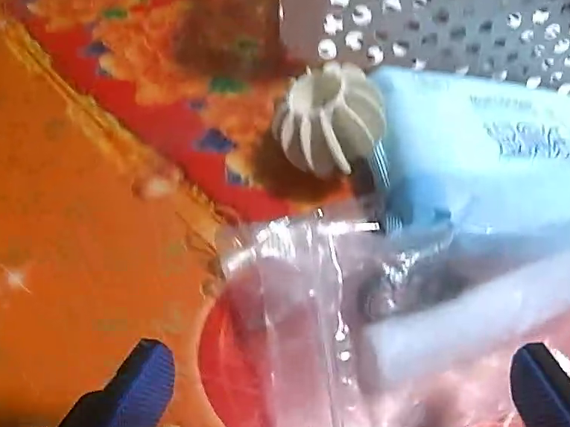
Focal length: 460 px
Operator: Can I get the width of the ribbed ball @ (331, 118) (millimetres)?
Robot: 43
